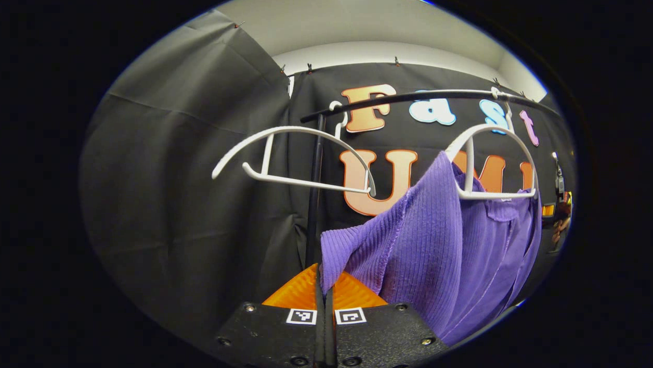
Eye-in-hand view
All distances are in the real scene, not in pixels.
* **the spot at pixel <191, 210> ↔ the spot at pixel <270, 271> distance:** 41 cm.
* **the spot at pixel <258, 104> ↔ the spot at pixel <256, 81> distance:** 13 cm.
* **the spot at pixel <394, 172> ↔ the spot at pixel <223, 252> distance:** 64 cm.
